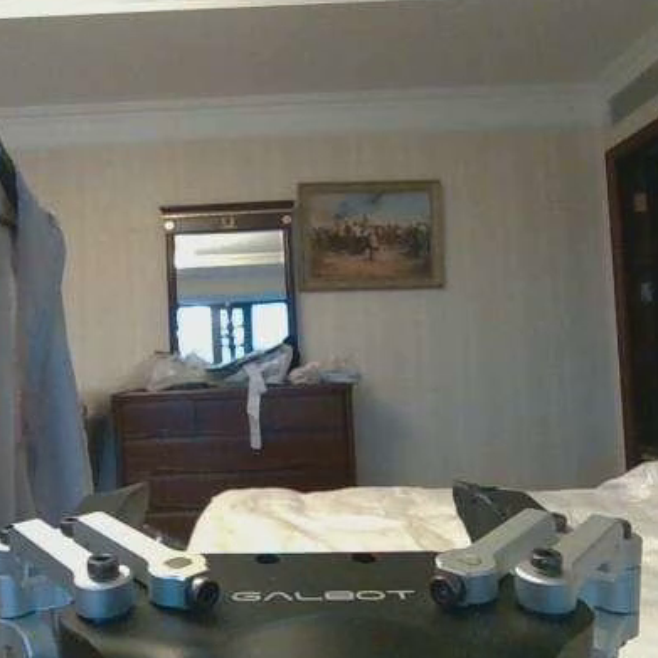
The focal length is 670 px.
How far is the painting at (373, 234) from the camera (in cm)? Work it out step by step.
True span ≈ 82.2 cm
Edges: (298, 237), (443, 233)
Span in the image = √((443 - 298)² + (237 - 233)²) = 145 px
Distance = focal length × true span / span in the image = 670 × 82.2 / 145 = 379.8 cm
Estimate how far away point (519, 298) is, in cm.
375.2
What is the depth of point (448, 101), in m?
3.796
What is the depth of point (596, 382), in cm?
372.9
